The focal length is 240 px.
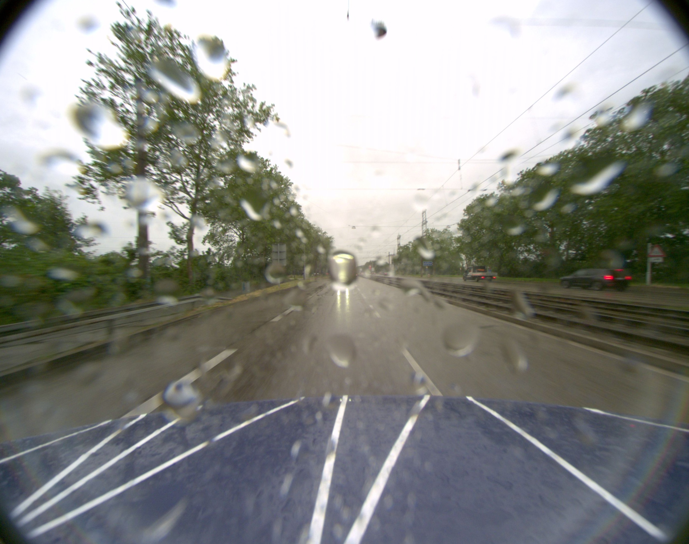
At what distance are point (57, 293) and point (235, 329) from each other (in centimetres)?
753

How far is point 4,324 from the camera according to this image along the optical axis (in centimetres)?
681

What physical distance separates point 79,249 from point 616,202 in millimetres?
40756

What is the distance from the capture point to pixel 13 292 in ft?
23.7

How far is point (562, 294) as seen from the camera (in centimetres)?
1220

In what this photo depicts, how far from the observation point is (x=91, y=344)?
6.02 metres

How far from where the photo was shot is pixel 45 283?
28.5 ft

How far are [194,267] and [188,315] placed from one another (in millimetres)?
10391

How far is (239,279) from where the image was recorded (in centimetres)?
2851

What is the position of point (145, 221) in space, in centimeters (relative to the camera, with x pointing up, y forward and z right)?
(276, 1263, -1045)

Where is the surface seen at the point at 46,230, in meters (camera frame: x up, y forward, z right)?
(2.70, 14.71, -18.20)

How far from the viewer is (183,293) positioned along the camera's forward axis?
15923 millimetres

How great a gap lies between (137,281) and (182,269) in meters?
5.89

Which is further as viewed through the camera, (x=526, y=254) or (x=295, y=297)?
(x=526, y=254)

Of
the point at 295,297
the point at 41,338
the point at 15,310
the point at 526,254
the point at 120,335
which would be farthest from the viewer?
the point at 526,254

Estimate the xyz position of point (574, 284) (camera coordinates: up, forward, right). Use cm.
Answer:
(-80, 1964, 1856)

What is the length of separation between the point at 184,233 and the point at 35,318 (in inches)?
409

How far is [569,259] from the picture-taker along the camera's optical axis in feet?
105

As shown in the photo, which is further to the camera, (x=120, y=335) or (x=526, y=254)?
(x=526, y=254)

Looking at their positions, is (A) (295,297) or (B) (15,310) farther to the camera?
(A) (295,297)

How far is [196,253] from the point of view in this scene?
1900 centimetres

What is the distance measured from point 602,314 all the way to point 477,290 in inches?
344

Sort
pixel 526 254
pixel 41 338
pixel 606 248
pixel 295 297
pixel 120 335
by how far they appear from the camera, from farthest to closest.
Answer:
pixel 526 254, pixel 606 248, pixel 295 297, pixel 120 335, pixel 41 338
